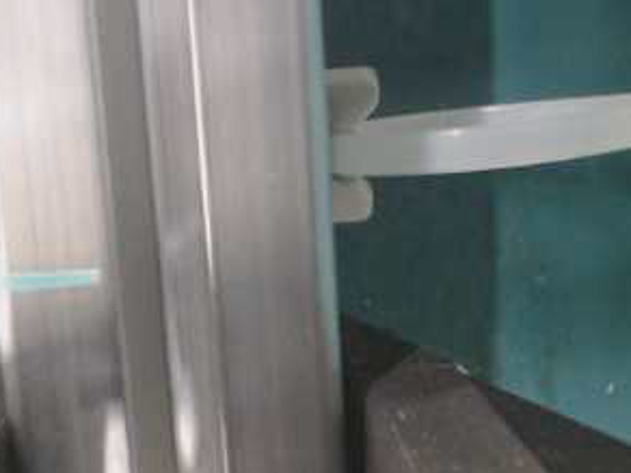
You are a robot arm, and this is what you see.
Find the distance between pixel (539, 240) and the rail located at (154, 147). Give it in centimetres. 5.9
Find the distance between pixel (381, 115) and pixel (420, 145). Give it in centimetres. 0.6
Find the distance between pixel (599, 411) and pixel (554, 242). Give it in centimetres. 2.2
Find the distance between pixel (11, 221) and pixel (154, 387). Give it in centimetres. 1.8
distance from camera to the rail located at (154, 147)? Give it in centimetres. 11.0
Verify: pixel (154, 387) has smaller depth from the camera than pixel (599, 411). yes
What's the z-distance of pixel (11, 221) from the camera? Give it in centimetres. 11.1
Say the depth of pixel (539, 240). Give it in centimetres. 15.6
